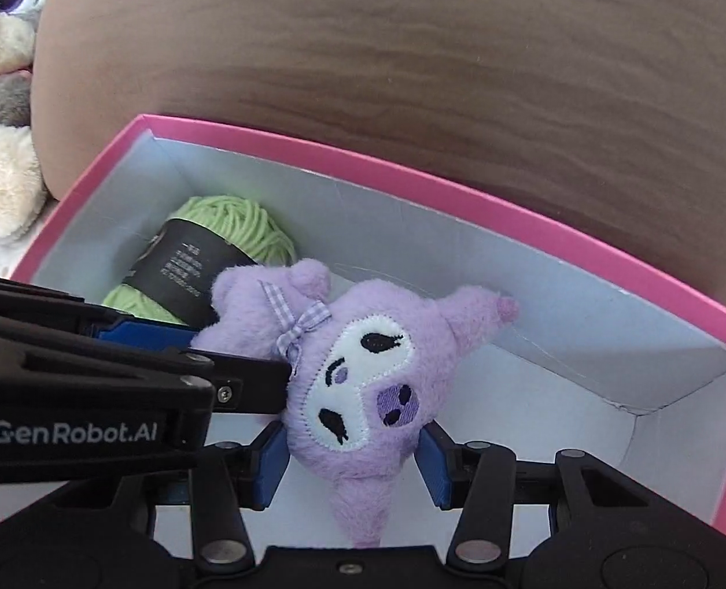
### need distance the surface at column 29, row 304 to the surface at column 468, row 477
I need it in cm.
Straight line: 14.2 centimetres.

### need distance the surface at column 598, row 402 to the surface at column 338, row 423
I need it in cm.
Straight line: 13.8 centimetres.

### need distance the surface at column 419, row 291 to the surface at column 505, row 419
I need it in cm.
Straight line: 7.5 centimetres.

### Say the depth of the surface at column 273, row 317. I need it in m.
About 0.140 metres.

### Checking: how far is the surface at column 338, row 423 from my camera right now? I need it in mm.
I'd say 130 millimetres.

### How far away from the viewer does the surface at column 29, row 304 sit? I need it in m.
It's roughly 0.110 metres from the lens.

